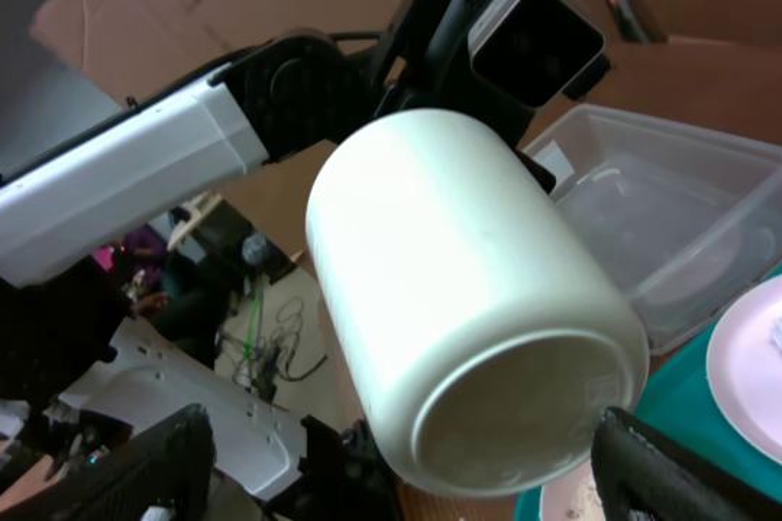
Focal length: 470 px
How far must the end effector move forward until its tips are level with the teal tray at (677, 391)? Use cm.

25.7

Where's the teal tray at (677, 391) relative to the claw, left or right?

right

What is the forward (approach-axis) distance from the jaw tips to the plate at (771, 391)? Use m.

0.218

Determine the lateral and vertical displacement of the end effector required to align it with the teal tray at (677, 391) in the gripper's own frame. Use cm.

right by 24.2, down by 20.7

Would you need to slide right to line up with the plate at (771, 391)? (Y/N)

Y.

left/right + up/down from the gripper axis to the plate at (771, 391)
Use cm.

right by 28.7, down by 17.4

